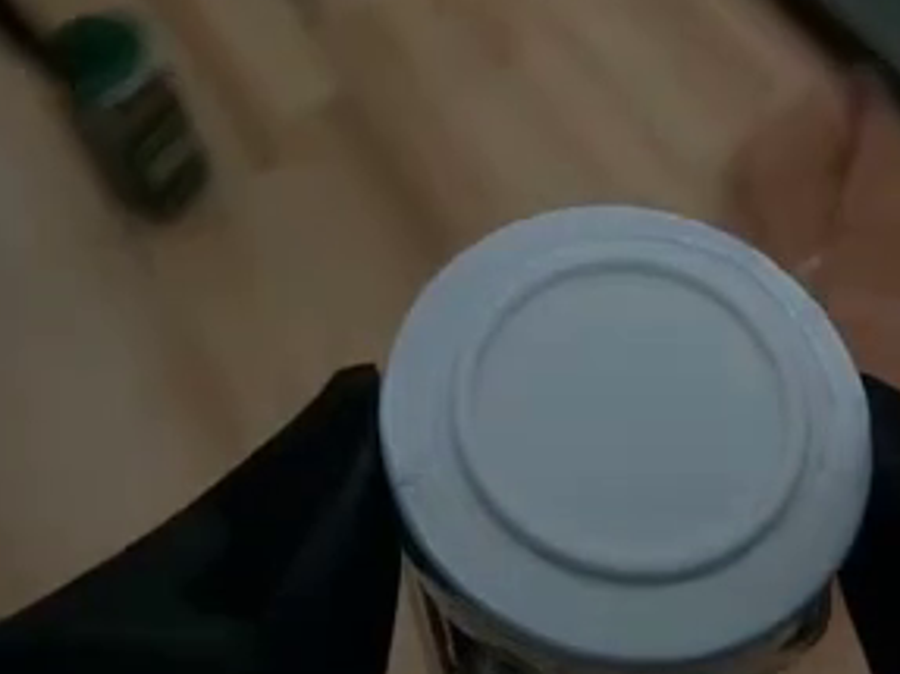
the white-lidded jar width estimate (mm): 46
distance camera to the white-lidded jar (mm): 93
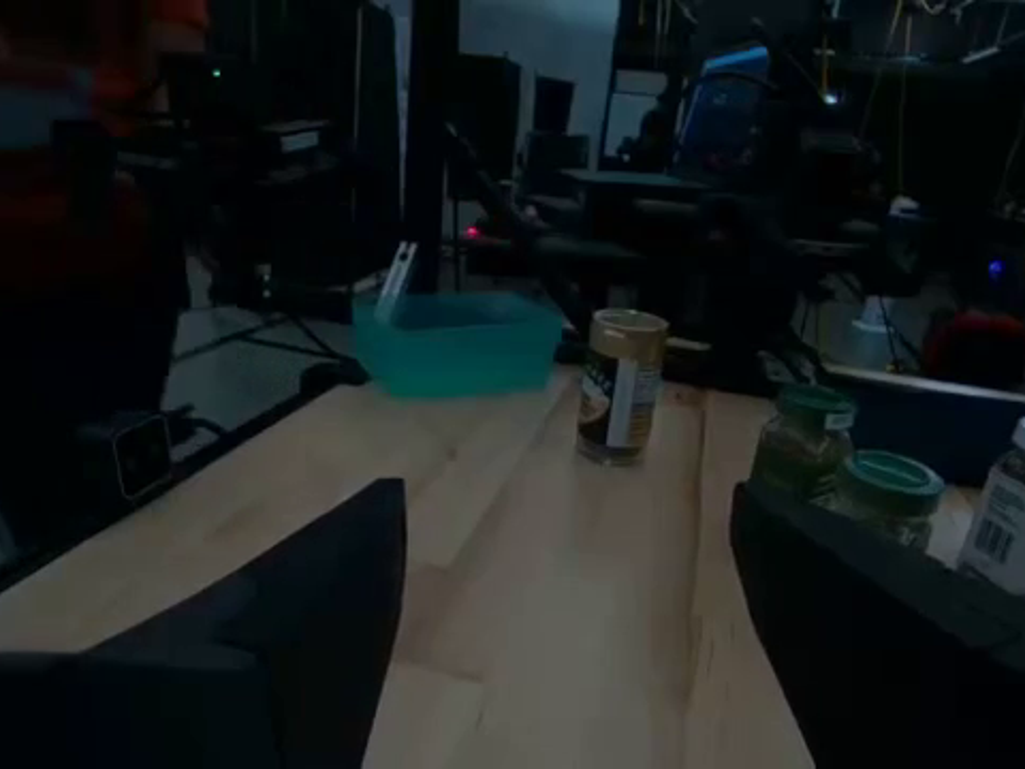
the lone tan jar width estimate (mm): 58
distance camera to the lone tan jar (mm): 521
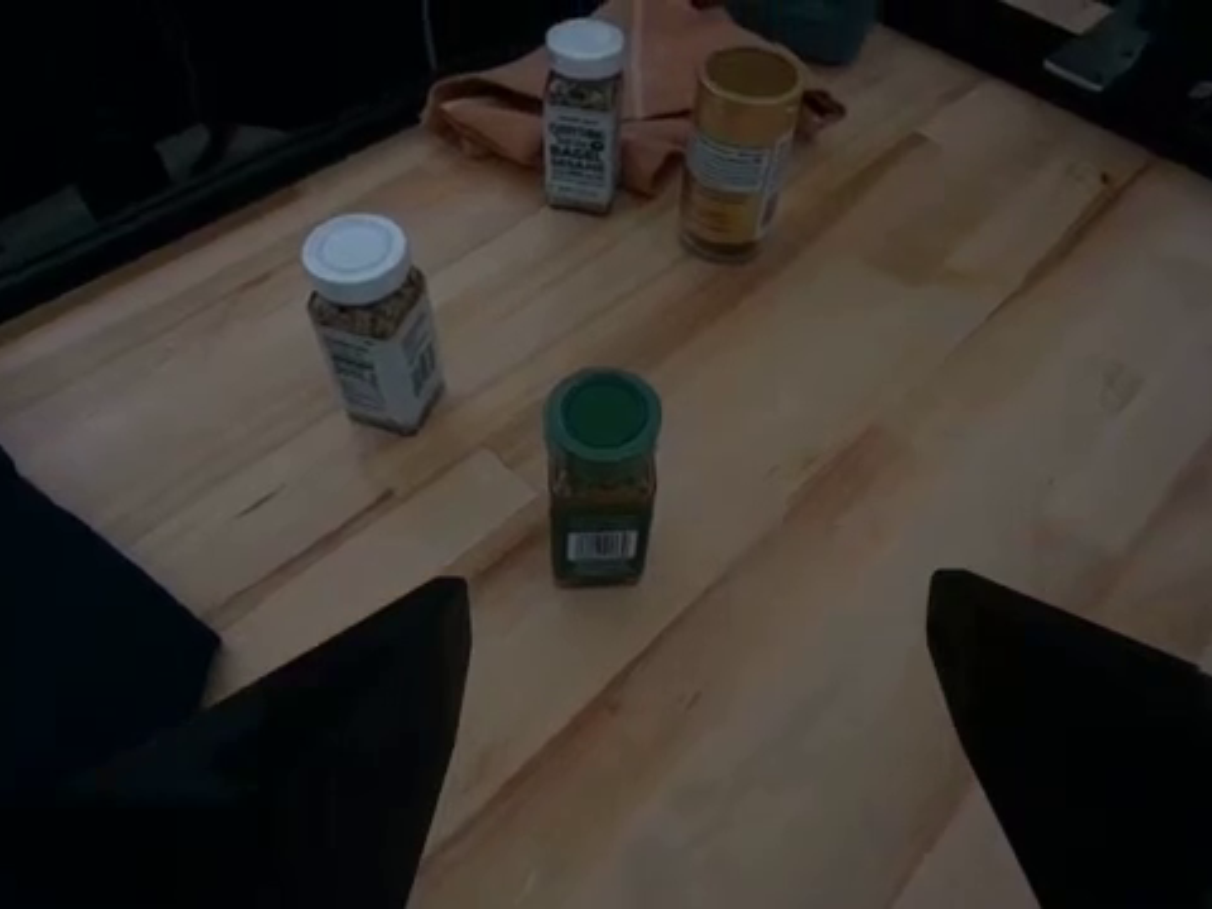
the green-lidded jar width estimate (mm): 41
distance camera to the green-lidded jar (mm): 307
